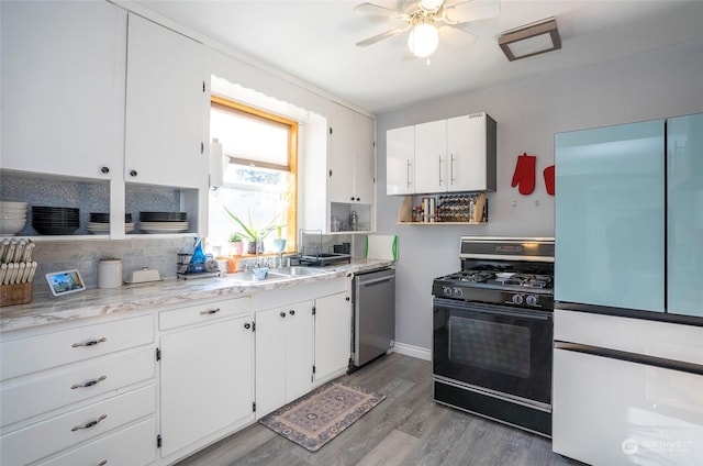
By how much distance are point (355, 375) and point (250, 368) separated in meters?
1.18

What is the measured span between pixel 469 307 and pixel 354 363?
1.28 meters

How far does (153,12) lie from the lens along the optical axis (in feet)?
6.70

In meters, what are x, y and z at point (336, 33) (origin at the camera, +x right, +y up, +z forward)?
(-0.10, 1.31, 2.26)

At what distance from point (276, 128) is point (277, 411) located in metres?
2.45

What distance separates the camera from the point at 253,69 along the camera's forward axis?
262cm

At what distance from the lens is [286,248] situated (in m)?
3.38

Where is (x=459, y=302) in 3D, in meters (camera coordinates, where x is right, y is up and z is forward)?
(0.78, -0.50, 2.49)

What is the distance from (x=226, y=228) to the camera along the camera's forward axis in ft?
9.57

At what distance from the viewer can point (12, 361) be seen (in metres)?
1.37

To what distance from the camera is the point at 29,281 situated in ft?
5.34

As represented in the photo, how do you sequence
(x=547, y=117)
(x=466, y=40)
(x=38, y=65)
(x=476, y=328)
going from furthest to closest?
1. (x=547, y=117)
2. (x=476, y=328)
3. (x=466, y=40)
4. (x=38, y=65)

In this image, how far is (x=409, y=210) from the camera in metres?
3.56

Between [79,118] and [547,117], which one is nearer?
[79,118]

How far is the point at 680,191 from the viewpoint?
5.58ft

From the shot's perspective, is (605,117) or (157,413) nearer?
(157,413)

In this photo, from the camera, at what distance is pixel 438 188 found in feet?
10.4

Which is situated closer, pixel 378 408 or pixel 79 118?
pixel 79 118

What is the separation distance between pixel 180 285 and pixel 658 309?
2.65 metres

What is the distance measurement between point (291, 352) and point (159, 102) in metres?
1.88

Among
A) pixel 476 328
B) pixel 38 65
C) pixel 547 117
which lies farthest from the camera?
pixel 547 117

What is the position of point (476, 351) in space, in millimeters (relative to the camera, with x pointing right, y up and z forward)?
(877, -830, 2426)

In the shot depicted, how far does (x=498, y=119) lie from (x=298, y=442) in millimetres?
3042
